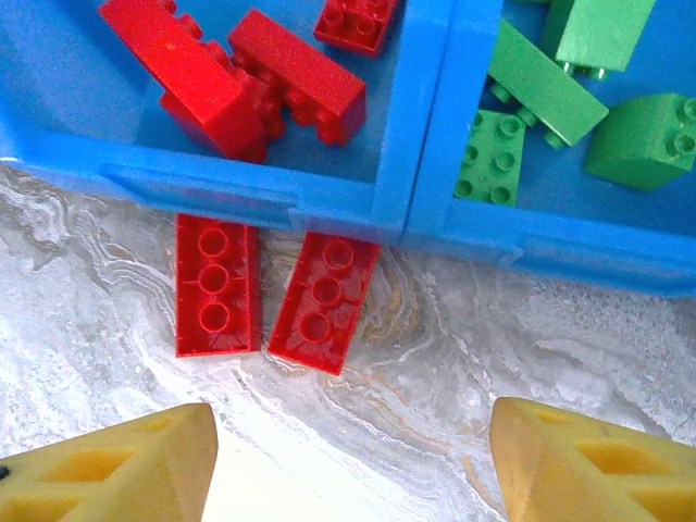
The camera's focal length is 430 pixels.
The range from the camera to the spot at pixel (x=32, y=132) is 6.2 inches.
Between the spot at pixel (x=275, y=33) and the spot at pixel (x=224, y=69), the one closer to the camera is the spot at pixel (x=224, y=69).
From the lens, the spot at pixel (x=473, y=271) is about 7.8 inches away.
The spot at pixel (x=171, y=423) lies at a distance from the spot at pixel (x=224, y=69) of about 4.8 inches.
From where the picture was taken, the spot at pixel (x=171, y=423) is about 3.1 inches away.
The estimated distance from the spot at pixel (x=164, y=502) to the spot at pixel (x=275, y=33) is 7.1 inches.
